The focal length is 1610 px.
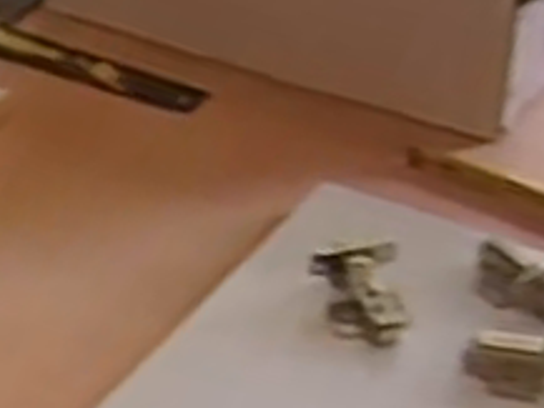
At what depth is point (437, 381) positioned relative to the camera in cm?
102.3

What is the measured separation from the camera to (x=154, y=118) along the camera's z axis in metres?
1.273

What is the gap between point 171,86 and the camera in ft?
4.333

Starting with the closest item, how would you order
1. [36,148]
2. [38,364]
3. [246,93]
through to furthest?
[38,364]
[36,148]
[246,93]

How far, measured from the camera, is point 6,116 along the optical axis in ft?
4.009

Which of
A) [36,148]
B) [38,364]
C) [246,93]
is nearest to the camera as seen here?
[38,364]

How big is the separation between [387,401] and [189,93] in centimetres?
39.0

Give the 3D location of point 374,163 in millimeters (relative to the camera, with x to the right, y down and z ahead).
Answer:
(79, -31, 1251)

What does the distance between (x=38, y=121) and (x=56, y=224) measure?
0.376ft

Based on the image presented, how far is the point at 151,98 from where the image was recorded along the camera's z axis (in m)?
1.310

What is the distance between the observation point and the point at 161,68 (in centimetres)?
134.7

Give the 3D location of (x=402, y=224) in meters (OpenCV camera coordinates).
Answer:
(0.089, 0.014, 1.116)

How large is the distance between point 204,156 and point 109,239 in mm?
127

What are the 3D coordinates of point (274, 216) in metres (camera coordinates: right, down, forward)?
(0.002, 0.009, 1.212)

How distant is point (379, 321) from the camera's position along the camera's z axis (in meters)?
1.048

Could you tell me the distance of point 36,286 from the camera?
43.52 inches

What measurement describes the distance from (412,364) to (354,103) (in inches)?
13.43

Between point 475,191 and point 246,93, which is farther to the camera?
point 246,93

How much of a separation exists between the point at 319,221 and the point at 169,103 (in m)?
0.246

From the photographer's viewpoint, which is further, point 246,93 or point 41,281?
point 246,93

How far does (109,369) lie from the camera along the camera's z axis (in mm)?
1080

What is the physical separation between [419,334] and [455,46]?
1.167ft

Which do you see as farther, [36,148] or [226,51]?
[226,51]
